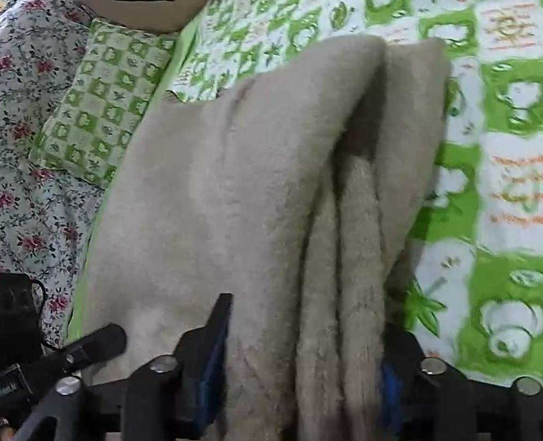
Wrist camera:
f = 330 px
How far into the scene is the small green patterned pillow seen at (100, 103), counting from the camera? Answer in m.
Roughly 0.57 meters from the viewpoint.
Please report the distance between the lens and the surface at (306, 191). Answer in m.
Somewhere near 0.10 meters.
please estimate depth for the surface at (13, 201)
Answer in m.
Roughly 0.51 meters.
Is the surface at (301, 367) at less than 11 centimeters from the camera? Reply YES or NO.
YES
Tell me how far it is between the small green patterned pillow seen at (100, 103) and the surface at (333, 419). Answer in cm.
My estimate is 67 centimeters.
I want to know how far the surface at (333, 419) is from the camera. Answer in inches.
That's 3 inches.
